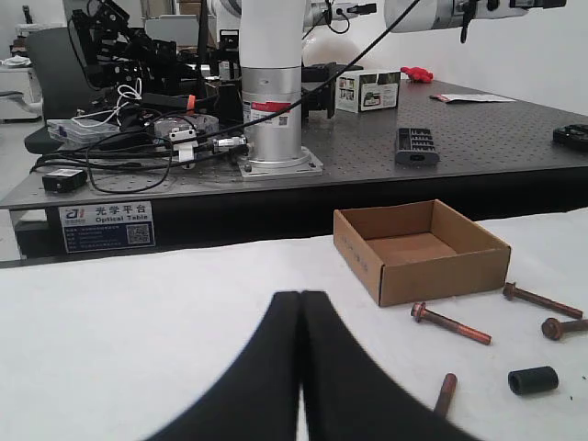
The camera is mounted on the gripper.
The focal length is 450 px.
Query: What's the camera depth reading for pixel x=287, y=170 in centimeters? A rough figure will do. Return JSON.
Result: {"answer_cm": 61}
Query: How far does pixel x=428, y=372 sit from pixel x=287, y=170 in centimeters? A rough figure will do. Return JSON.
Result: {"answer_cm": 34}
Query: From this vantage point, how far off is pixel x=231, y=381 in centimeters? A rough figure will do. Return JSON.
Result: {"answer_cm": 8}
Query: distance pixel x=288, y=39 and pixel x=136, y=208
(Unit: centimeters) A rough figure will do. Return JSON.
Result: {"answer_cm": 27}
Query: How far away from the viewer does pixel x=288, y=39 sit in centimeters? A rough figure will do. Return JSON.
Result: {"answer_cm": 55}
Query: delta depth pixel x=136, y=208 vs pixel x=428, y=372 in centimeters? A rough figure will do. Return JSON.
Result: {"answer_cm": 18}
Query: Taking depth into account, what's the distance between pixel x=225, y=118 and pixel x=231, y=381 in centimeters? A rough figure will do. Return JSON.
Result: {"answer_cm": 70}
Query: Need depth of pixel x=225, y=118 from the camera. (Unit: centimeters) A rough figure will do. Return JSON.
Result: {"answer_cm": 75}
